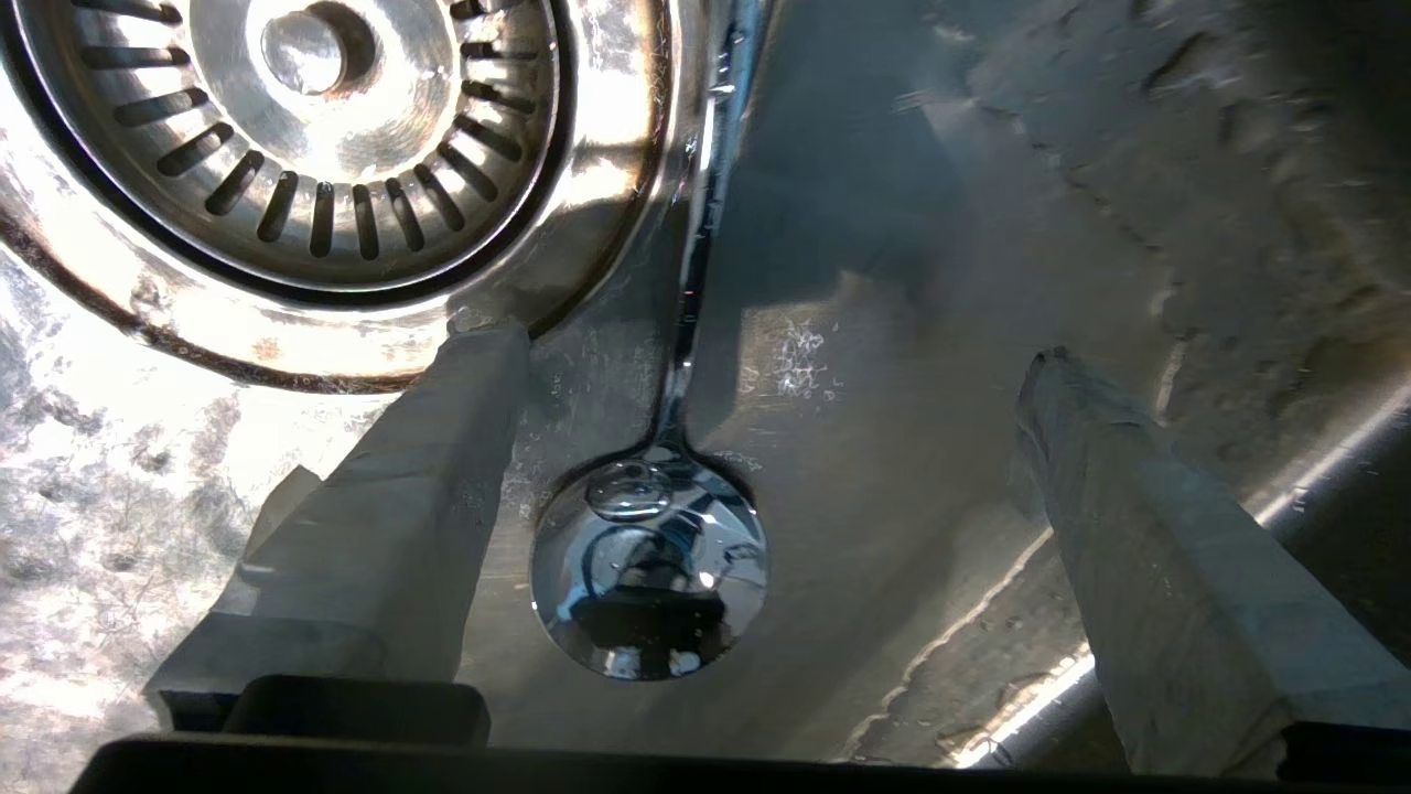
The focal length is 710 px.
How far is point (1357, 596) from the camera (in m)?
0.173
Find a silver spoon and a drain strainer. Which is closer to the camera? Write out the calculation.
Silver spoon: at (648, 564), depth ≈ 15.9 cm
Drain strainer: at (315, 130), depth ≈ 12.8 cm
Depths: 12.8 < 15.9
Answer: drain strainer
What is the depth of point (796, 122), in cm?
13.2
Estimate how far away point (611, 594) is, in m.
0.159
